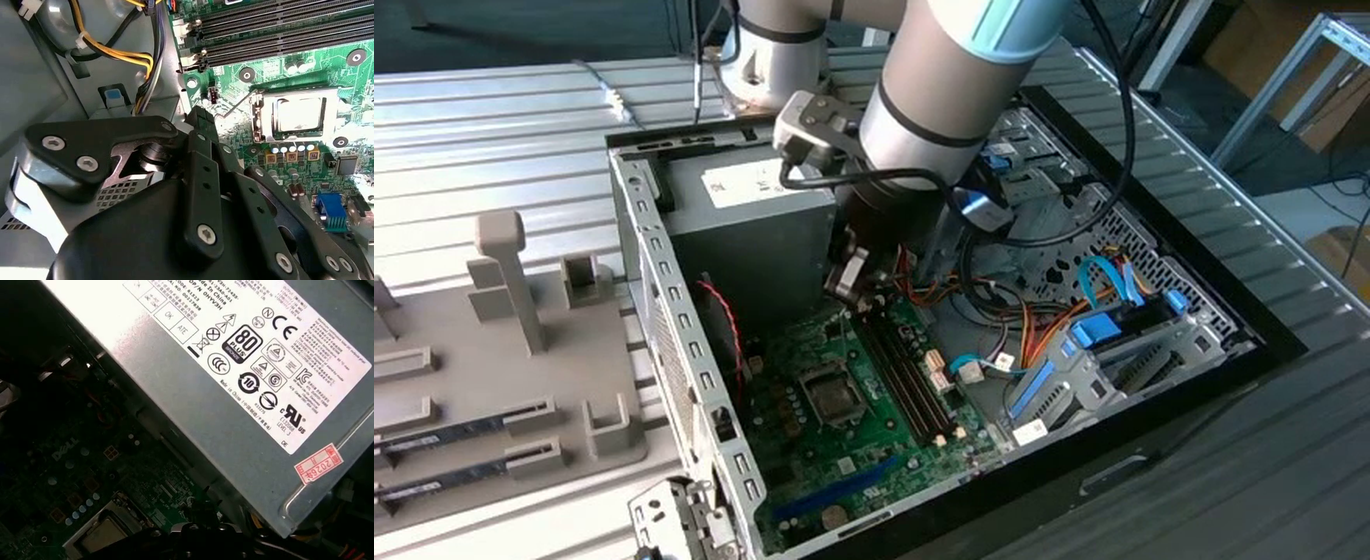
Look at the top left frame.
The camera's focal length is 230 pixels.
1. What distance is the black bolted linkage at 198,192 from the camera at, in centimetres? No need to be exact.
Approx. 8 cm.
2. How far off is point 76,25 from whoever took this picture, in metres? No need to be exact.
Approx. 0.13 m.
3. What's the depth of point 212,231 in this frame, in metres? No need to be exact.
Approx. 0.07 m.
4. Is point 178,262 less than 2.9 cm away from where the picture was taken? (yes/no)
No.
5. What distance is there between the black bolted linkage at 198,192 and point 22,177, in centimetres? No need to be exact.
Approx. 6 cm.
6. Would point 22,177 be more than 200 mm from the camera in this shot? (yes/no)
No.
